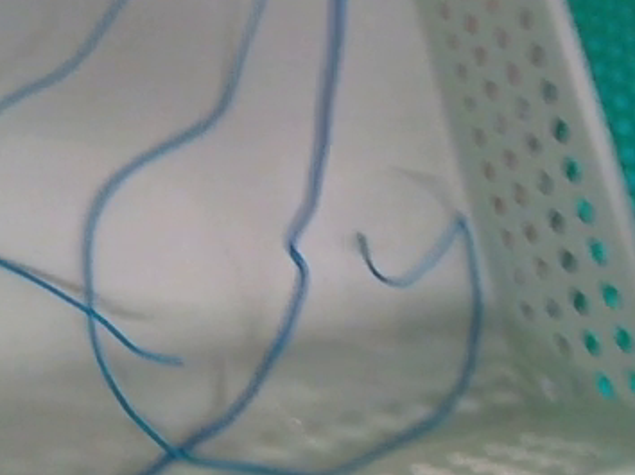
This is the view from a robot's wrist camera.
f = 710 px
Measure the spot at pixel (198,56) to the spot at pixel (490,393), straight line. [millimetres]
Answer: Somewhere around 182 mm.
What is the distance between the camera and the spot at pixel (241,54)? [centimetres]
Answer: Somewhere near 29.2 cm.
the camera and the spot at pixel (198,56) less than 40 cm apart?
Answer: yes
